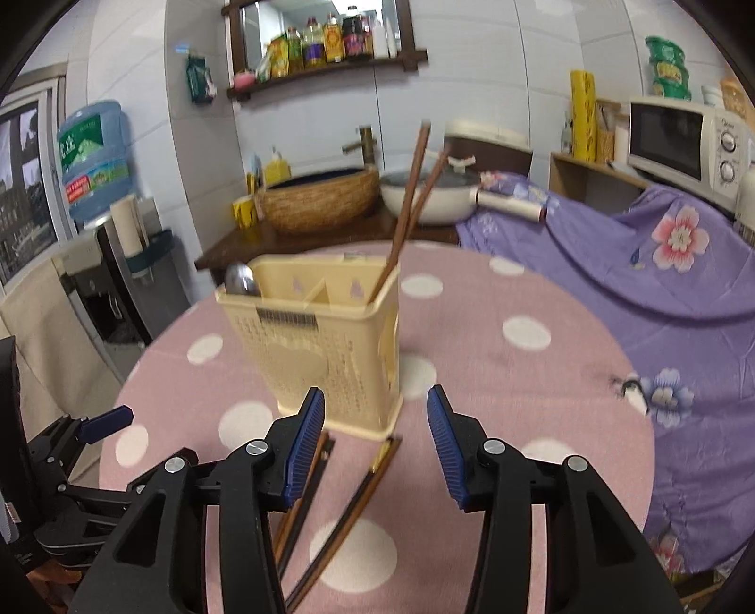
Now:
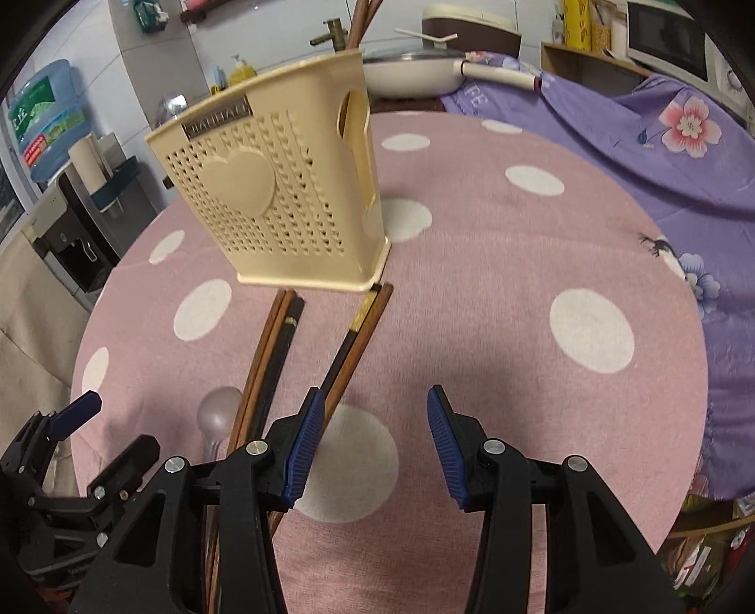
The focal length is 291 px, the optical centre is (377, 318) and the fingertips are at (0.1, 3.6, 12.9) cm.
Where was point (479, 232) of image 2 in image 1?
[472, 392]
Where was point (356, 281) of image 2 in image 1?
[376, 431]
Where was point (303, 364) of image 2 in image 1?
[333, 489]
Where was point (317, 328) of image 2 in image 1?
[345, 463]
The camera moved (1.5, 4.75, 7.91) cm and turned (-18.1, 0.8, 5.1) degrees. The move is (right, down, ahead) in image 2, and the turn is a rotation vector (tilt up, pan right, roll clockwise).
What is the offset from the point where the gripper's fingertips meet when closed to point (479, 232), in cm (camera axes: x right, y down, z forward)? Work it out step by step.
Same point in image 1: (472, 392)
Lens distortion: too large to triangulate
Depth by eye ≈ 22.5 cm
Right of the camera ≈ 8.6 cm
Down from the camera ≈ -7.2 cm
From the fingertips = (right, down, depth) − fingertips = (8.6, -7.2, 22.5) − (0.1, 3.6, 12.9) = (8.5, -10.8, 9.6) cm
Between the fingers? no
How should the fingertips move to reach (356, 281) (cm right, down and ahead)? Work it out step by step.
Same point in image 1: (376, 431)
Lens distortion: too large to triangulate
Depth by eye ≈ 20.4 cm
Right of the camera = (x − centre x) × depth / focal length = (356 − 377) × 20.4 / 291 = -1.5 cm
Down from the camera = (y − centre y) × depth / focal length = (281 − 318) × 20.4 / 291 = -2.6 cm
From the fingertips = (right, down, depth) − fingertips = (-1.5, -2.6, 20.4) − (0.1, 3.6, 12.9) = (-1.6, -6.2, 7.5) cm
Between the fingers? no
